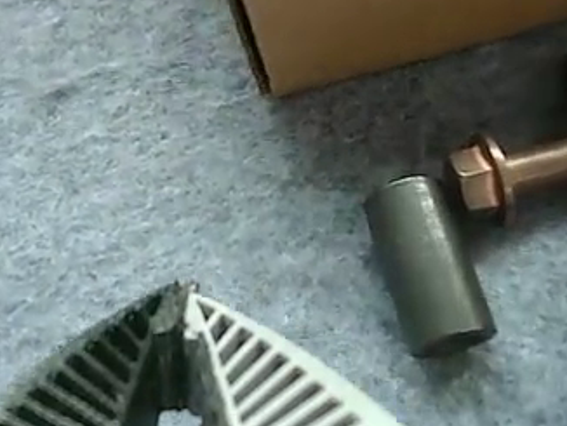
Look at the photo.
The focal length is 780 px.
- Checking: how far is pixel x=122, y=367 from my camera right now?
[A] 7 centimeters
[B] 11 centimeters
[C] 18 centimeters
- B
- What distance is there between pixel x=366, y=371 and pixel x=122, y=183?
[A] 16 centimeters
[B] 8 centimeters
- B
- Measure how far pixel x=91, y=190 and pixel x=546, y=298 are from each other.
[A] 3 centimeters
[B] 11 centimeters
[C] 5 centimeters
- B
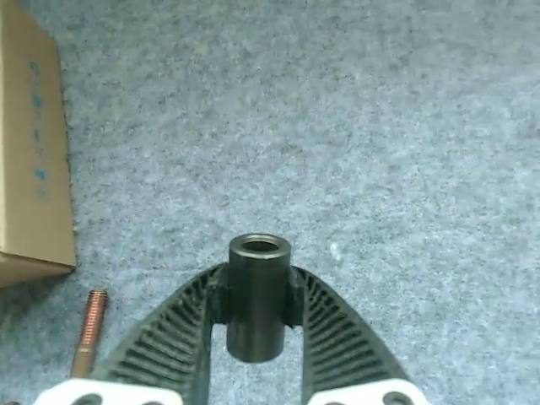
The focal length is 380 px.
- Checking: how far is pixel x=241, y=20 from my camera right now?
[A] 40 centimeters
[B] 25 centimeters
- B
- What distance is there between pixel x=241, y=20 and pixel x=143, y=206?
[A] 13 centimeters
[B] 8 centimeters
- A
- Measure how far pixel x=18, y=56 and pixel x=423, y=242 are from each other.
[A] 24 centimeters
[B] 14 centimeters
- A
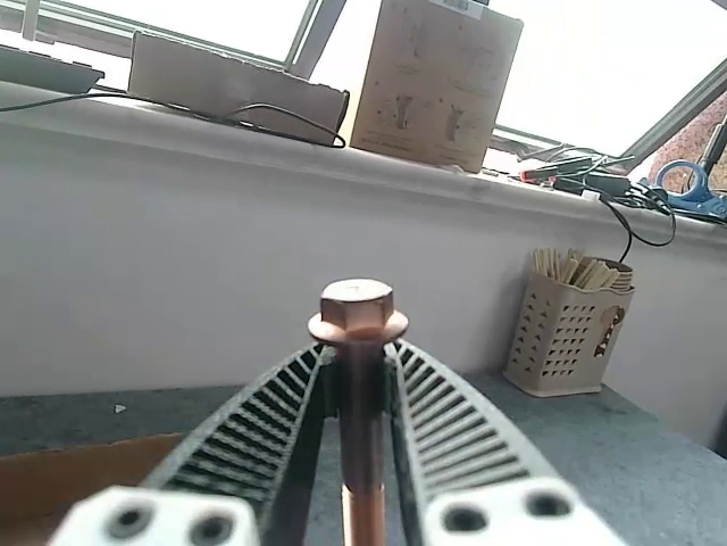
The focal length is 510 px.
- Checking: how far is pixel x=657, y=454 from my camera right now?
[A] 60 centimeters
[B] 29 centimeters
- A
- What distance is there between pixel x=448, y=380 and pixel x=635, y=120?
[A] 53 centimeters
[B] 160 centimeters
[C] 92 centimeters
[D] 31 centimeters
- C
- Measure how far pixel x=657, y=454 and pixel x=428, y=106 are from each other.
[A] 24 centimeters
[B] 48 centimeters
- B
